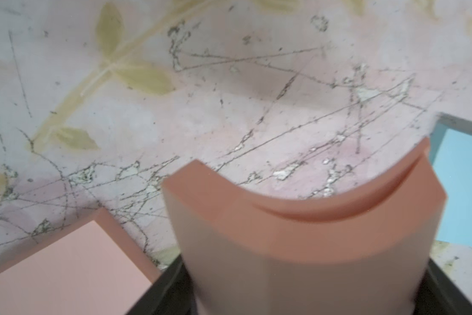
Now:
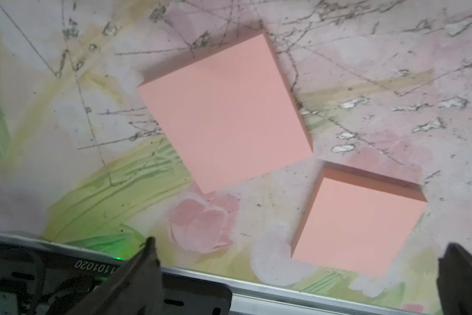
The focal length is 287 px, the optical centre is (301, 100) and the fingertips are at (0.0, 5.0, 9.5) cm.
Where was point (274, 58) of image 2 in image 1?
[112, 232]
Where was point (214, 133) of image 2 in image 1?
[65, 312]
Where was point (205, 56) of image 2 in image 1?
[47, 242]
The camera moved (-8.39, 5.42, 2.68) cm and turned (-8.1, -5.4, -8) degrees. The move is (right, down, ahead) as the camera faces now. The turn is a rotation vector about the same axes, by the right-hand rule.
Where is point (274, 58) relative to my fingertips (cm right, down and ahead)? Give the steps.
Match in image 1: (112, 232)
Lens distortion: small
With the camera's turn undone = (112, 232) rotated by (8.1, 5.4, 8) degrees = (144, 157)
Shift in x = 144 - 274 = -130 px
Pixels from centre = 144 - 301 = -157 px
Depth = (focal length * move right - pixels from centre * move ahead) / shift = (287 * (-8.39) - (-157) * 2.68) / (-130) = (-2407.93 - (-420.76)) / (-130) = -1987.17 / (-130) = 15.3 cm
Right of the camera: about -1.5 cm
Down from the camera: about -2.1 cm
Offset = (right, down, depth) - fingertips = (-1.5, -2.1, 15.3) - (0.0, 5.0, 9.5) = (-1.5, -7.1, 5.8) cm
Would closing now pinch that exact spot? no
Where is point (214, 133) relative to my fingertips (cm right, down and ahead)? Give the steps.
Match in image 1: (65, 312)
Lens distortion: small
With the camera's turn undone = (65, 312) rotated by (8.1, 5.4, 8) degrees = (102, 216)
Shift in x = 102 - 214 = -112 px
Pixels from centre = 102 - 301 = -199 px
Depth = (focal length * move right - pixels from centre * move ahead) / shift = (287 * (-8.39) - (-199) * 2.68) / (-112) = (-2407.93 - (-533.32)) / (-112) = -1874.61 / (-112) = 16.7 cm
Right of the camera = (x - centre x) * depth / focal length = (214 - 301) * 16.7 / 287 = -5.1 cm
Down from the camera = (y - centre y) * depth / focal length = (133 - 100) * 16.7 / 287 = 1.9 cm
Offset = (right, down, depth) - fingertips = (-5.1, 1.9, 16.7) - (0.0, 5.0, 9.5) = (-5.1, -3.1, 7.2) cm
Would closing now pinch that exact spot? no
